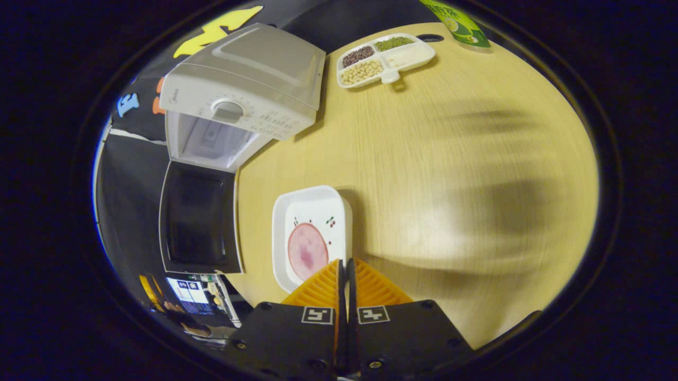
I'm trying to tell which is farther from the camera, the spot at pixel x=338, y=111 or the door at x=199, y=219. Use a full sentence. Of the two, the spot at pixel x=338, y=111 and the door at x=199, y=219, the farther is the door at x=199, y=219.
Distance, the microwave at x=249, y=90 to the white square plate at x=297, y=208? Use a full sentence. The distance of the microwave at x=249, y=90 from the white square plate at x=297, y=208 is about 19cm.
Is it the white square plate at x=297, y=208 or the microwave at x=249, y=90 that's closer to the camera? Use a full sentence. Depth-wise, of the white square plate at x=297, y=208 and the microwave at x=249, y=90, the nearer is the microwave.
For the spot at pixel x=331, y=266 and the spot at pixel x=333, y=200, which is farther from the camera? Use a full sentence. Between the spot at pixel x=331, y=266 and the spot at pixel x=333, y=200, the one lying at greater depth is the spot at pixel x=333, y=200.
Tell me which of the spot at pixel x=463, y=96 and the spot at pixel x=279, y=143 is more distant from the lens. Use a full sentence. Looking at the spot at pixel x=463, y=96 and the spot at pixel x=279, y=143, the one further back is the spot at pixel x=279, y=143.
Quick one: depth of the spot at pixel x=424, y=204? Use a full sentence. Relative to the camera, the spot at pixel x=424, y=204 sits at a depth of 14cm.
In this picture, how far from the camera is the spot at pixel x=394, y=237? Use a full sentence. The distance from the camera to the spot at pixel x=394, y=237 is 15cm.
